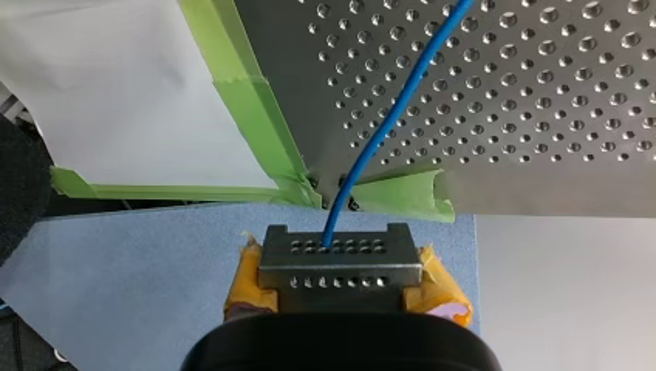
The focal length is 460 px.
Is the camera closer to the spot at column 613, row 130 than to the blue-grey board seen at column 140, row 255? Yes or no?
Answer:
Yes
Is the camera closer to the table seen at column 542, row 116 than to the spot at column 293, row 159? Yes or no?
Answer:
Yes
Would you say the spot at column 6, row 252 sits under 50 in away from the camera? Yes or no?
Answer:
Yes
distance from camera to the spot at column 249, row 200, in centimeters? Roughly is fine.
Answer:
Around 47 cm
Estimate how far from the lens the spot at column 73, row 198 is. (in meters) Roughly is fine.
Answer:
Around 0.56 m
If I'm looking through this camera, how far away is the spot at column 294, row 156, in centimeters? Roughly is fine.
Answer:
Around 39 cm
